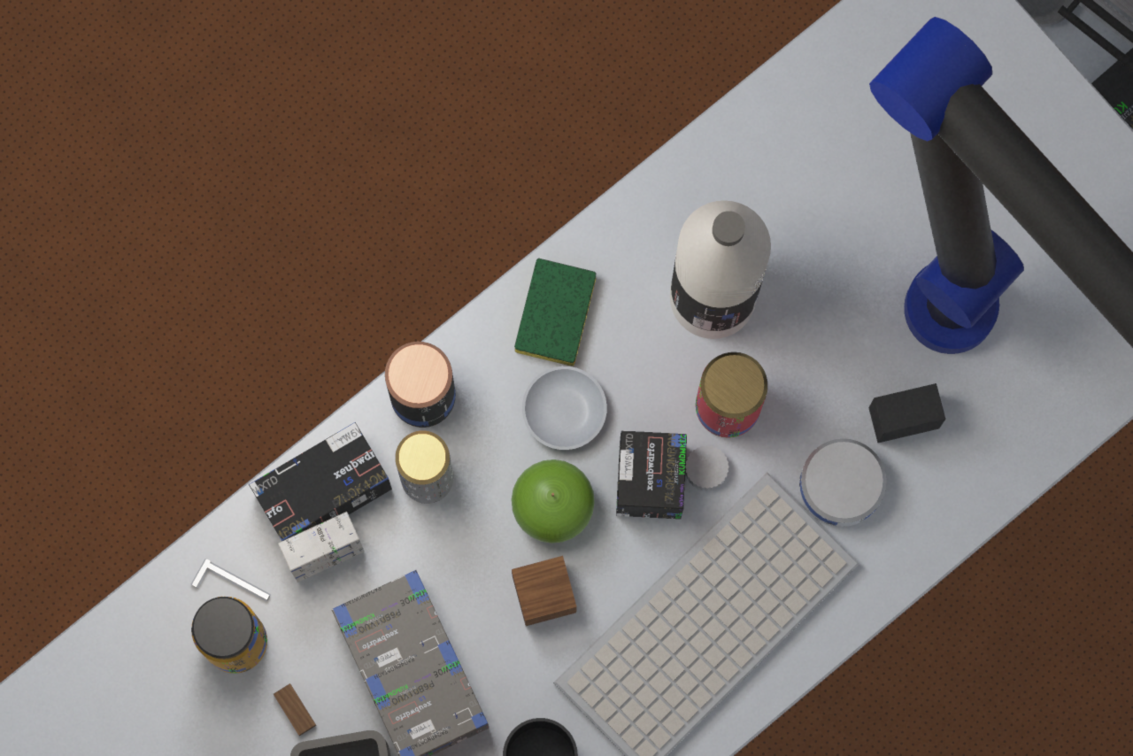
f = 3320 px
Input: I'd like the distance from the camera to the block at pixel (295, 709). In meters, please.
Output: 3.28 m
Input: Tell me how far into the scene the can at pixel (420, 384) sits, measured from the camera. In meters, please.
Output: 3.23 m
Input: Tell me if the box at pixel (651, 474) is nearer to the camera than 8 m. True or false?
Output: True
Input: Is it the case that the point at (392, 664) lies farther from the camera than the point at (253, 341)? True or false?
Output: False
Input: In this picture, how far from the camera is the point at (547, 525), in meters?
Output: 3.26 m
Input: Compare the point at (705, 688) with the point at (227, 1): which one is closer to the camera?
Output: The point at (705, 688)
